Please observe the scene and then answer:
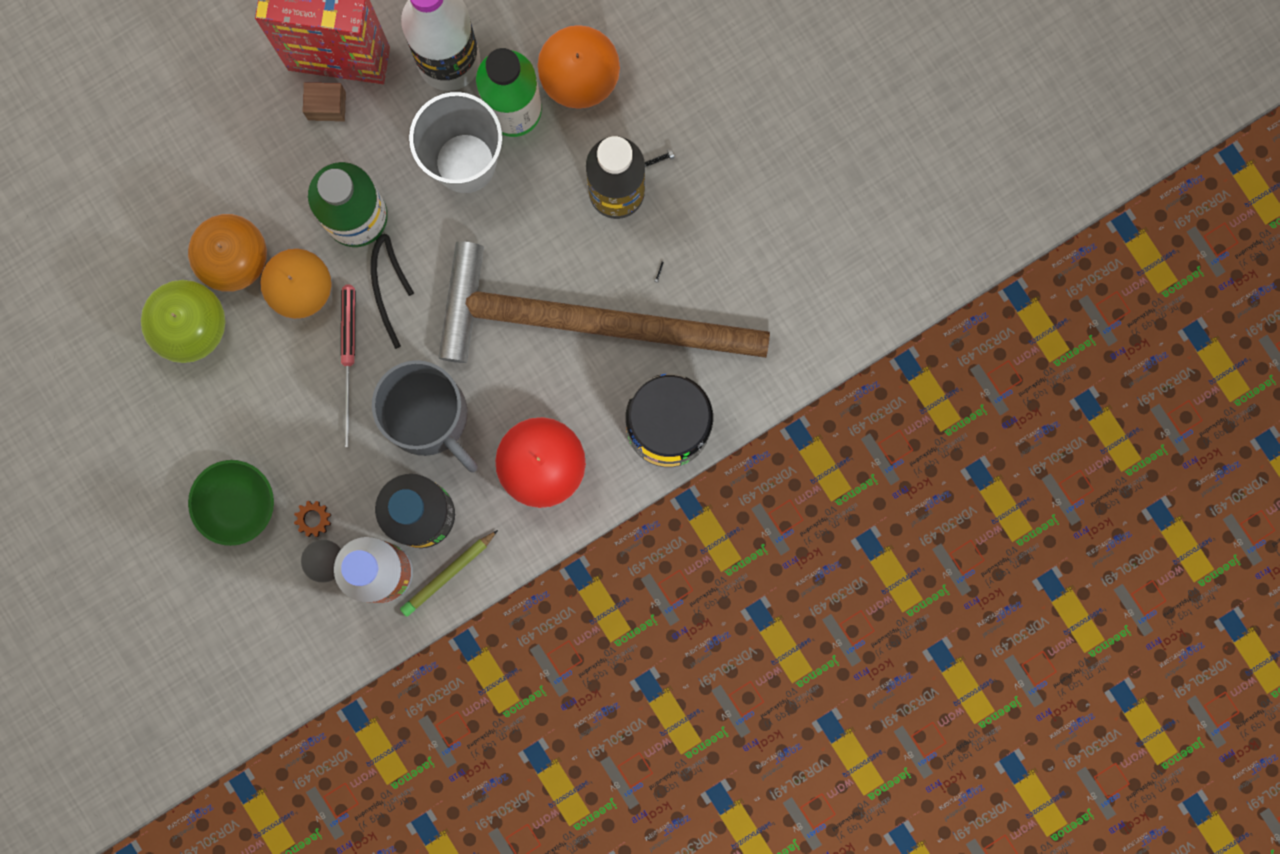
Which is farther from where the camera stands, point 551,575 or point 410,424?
point 551,575

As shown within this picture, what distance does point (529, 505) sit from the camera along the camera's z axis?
199.6 centimetres

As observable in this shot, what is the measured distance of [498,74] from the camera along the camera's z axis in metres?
1.908

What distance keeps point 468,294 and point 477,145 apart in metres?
0.146

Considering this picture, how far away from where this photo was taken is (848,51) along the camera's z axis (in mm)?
2078

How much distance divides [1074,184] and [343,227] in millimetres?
684

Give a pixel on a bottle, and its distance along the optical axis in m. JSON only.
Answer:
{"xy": [373, 570], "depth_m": 1.865}

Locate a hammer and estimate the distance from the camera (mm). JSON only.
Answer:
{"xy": [572, 317], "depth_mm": 2030}

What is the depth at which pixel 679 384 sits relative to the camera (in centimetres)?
194.5

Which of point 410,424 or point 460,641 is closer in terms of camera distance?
point 410,424

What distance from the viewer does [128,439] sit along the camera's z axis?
6.711 feet

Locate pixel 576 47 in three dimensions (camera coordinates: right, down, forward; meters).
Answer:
(-0.058, -0.347, 2.007)

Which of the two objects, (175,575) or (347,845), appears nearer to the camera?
(175,575)

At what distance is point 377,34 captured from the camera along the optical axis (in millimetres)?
1991

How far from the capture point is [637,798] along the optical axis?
262.5 centimetres

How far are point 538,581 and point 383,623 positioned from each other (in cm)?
62.8

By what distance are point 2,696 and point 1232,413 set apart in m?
1.480

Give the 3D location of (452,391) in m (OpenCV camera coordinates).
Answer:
(-0.175, -0.033, 2.045)

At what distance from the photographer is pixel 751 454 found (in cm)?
266.1
